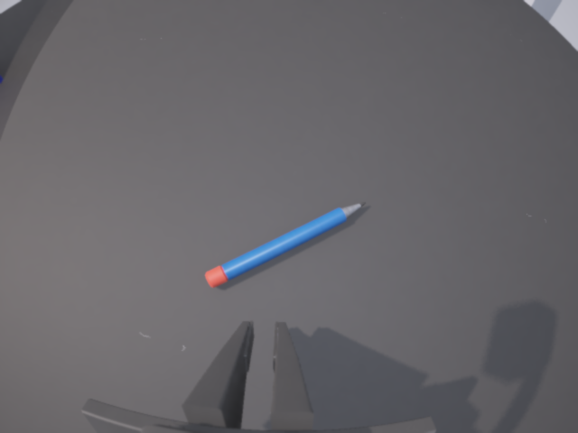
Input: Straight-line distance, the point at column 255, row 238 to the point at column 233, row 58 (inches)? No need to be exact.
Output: 6 in
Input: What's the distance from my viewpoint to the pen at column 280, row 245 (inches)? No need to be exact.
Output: 6 in
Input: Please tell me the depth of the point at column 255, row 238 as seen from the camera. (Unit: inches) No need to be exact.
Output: 6 in
